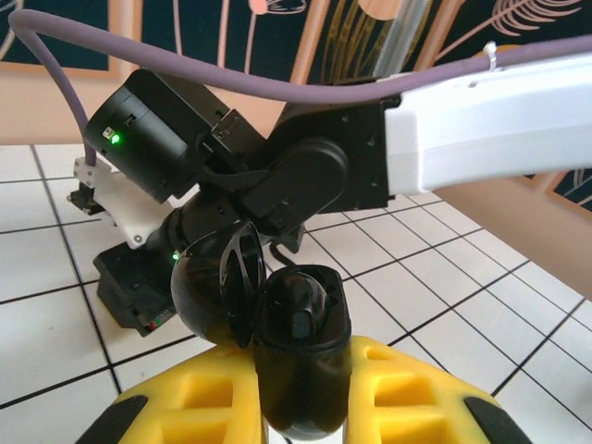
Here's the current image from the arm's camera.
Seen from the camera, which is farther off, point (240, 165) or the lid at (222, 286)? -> Between the lid at (222, 286) and point (240, 165), the one that lies farther from the camera is point (240, 165).
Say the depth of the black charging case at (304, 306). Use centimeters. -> Measured from the camera, the black charging case at (304, 306) is 6.9 centimeters away.
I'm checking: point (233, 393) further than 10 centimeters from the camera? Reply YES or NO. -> NO
